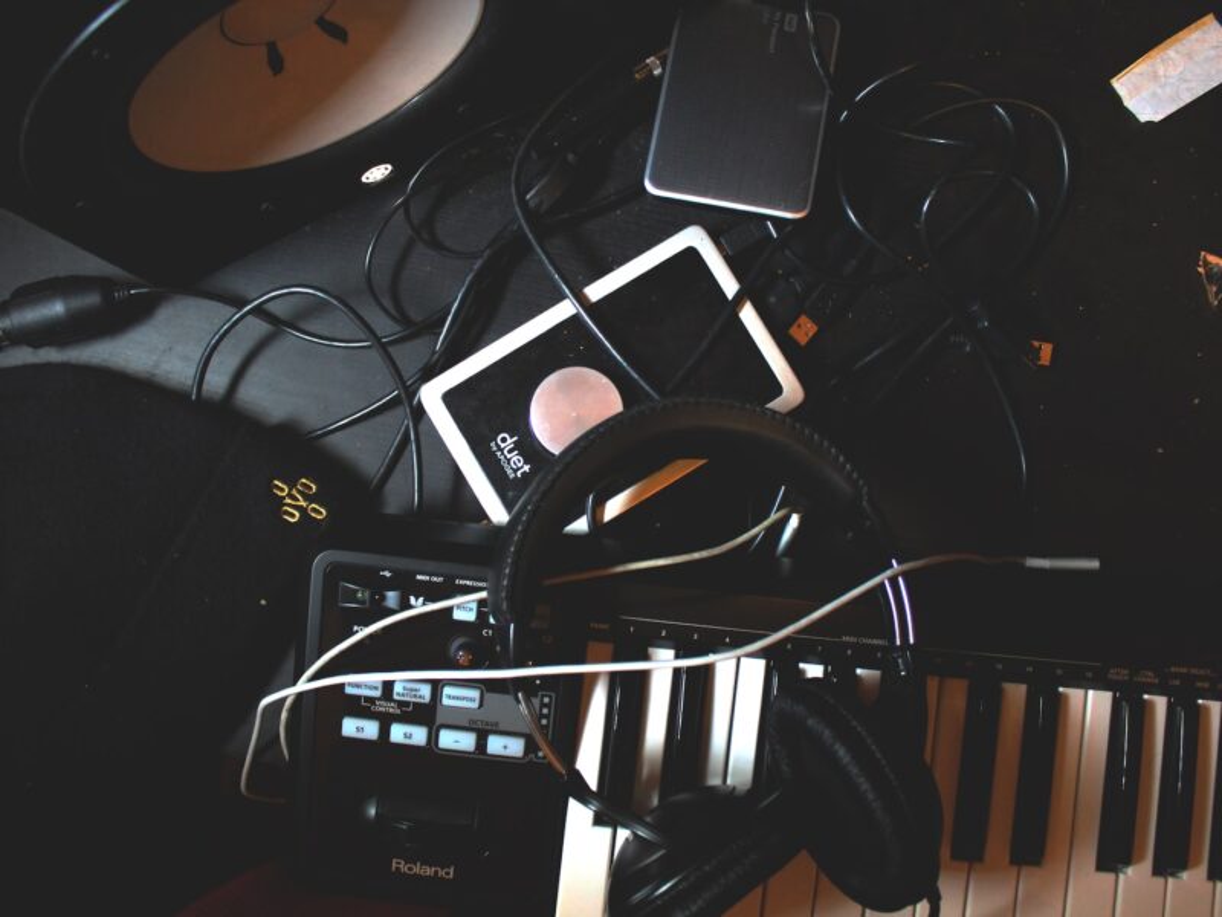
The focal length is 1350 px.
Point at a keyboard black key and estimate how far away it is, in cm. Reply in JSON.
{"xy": [1034, 775], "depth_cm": 70.9}
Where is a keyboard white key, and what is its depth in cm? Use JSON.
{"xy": [653, 732], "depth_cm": 68.7}
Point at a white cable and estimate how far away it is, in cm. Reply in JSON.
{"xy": [682, 661], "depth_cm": 61.1}
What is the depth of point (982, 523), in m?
0.793
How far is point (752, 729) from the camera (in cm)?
69.0
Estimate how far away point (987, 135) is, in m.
0.802
